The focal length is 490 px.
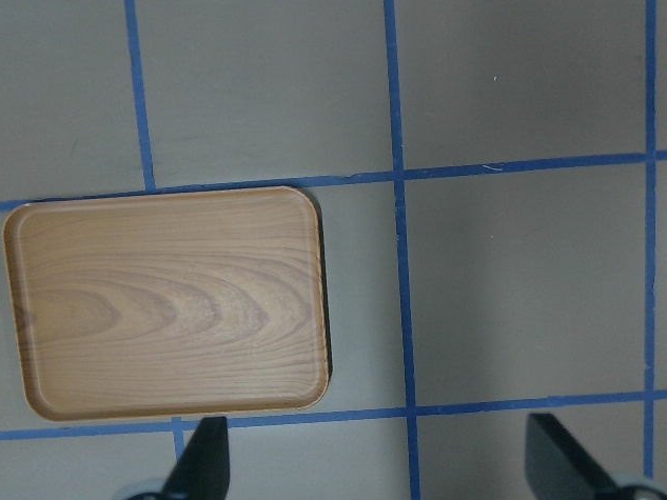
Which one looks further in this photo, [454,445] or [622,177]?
[454,445]

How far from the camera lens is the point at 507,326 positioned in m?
0.491

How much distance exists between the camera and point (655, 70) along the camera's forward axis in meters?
0.460

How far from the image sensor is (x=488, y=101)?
1.531 ft

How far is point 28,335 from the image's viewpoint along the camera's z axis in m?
0.497

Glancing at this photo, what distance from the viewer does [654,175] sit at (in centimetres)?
47.1

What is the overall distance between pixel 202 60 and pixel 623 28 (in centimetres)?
39.8

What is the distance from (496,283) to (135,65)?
41.1 cm

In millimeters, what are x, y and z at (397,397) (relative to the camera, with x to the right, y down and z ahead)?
(66, 152, 501)

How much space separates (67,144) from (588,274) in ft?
1.733

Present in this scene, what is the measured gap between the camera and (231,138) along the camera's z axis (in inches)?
18.73

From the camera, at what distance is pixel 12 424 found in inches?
20.16

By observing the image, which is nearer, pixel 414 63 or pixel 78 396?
pixel 414 63

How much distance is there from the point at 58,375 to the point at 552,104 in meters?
0.562

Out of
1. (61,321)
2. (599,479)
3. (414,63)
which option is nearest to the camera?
(599,479)

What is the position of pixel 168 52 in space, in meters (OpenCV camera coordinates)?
(-0.158, -0.189, 0.468)

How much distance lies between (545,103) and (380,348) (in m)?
0.287

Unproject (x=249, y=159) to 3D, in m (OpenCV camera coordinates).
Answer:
(-0.082, -0.088, 0.478)

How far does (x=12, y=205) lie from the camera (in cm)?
48.7

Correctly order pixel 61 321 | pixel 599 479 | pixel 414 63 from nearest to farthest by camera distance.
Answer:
pixel 599 479, pixel 414 63, pixel 61 321

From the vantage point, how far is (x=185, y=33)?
1.527 feet

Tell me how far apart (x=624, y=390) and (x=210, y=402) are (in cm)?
42.4

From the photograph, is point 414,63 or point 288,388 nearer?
point 414,63
